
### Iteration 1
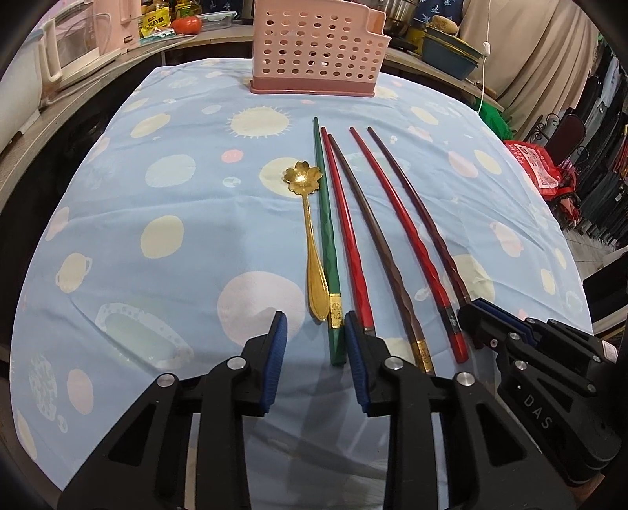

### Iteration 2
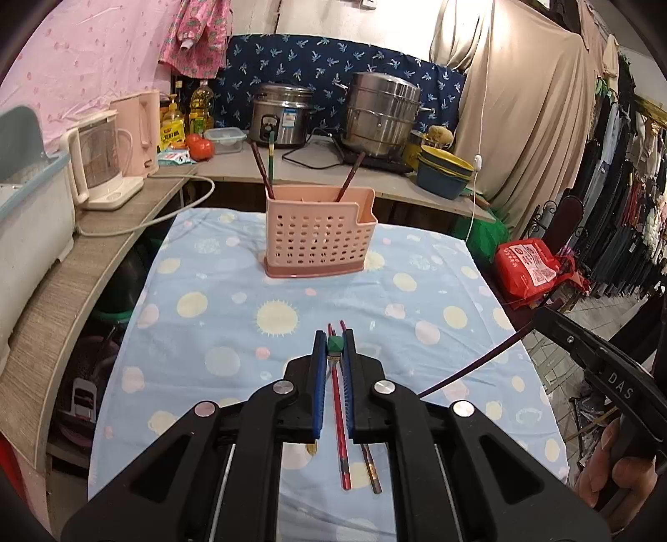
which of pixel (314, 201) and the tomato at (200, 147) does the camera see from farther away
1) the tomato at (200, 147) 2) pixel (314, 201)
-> 1)
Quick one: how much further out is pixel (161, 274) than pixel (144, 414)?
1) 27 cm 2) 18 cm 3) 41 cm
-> 2)
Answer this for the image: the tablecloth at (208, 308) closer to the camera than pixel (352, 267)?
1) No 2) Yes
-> 2)
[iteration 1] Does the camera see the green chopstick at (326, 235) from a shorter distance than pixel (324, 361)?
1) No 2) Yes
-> 1)
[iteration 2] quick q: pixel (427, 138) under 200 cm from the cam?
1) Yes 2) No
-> 1)
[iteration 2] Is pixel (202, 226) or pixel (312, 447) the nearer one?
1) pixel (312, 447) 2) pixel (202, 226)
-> 1)
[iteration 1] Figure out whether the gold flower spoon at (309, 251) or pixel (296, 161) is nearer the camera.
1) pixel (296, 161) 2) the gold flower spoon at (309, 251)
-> 2)
